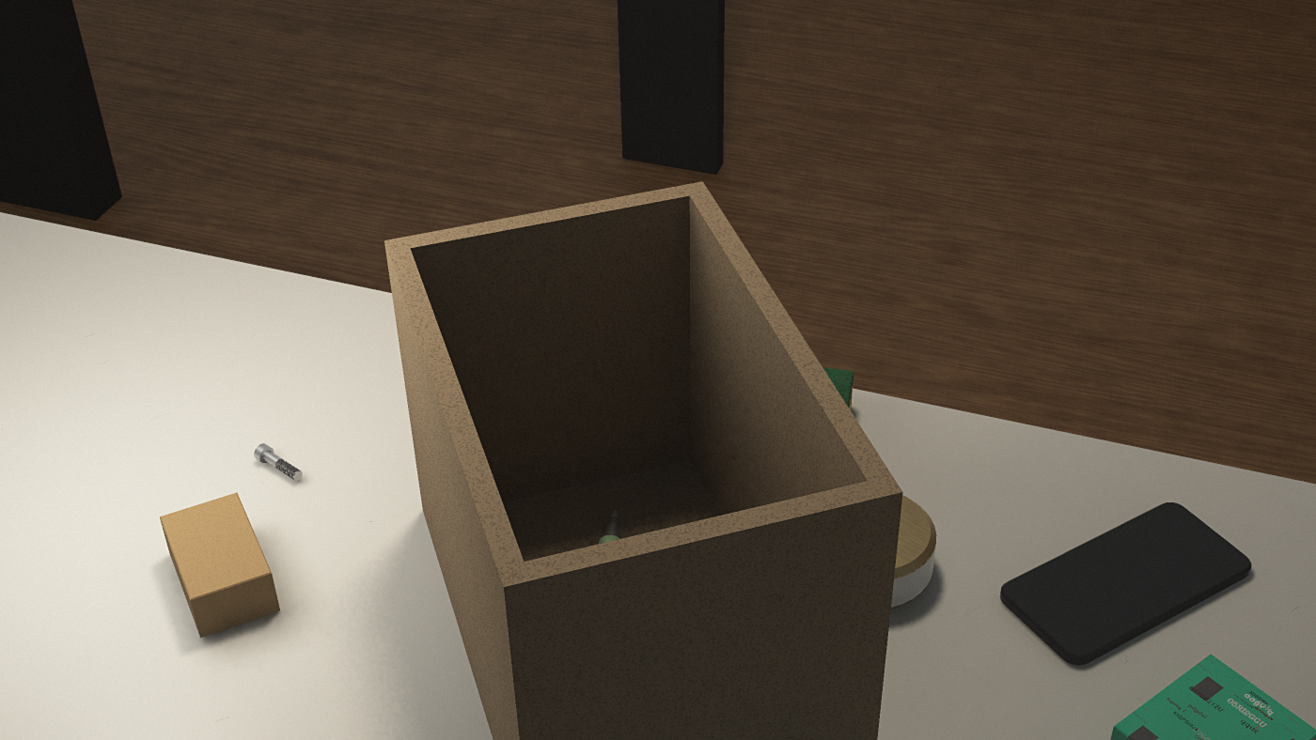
the phone at column 1124, row 582 depth value	1.05 m.
deeper object, pixel column 610, row 691 vs the bolt at column 276, row 461	The bolt at column 276, row 461.
spatial distance the phone at column 1124, row 582 to the bolt at column 276, row 461	0.57 m.
pixel column 645, row 331 vs pixel column 1306, row 402 nearer	Pixel column 645, row 331.
the box at column 220, row 564 observed depth	1.04 m.
range to pixel column 750, row 348	0.97 m.
